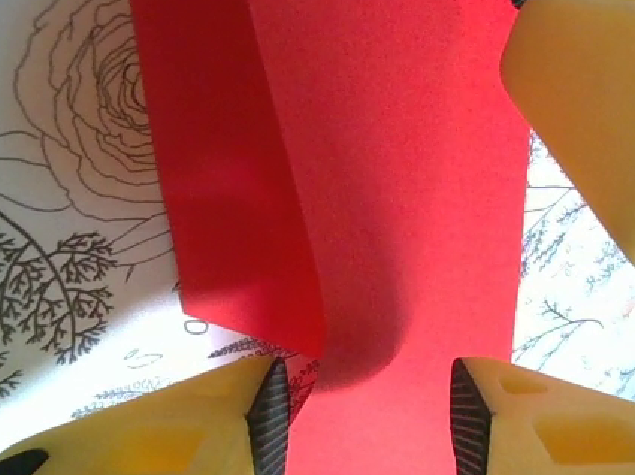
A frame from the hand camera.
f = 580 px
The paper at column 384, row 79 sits 2 in from the gripper's fingertips.
